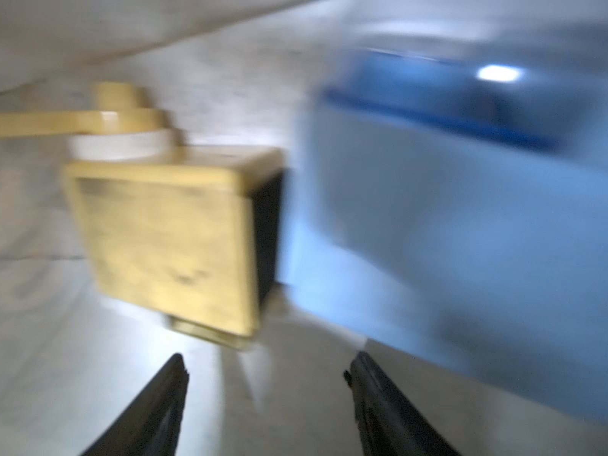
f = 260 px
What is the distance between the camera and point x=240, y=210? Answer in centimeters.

7.1 cm

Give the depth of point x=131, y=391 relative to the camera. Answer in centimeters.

11.2 cm

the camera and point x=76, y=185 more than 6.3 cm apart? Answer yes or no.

yes

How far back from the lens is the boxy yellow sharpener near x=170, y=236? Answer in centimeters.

7.8 cm

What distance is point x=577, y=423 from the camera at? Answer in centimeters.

9.0 cm

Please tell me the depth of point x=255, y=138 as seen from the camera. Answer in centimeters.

9.5 cm

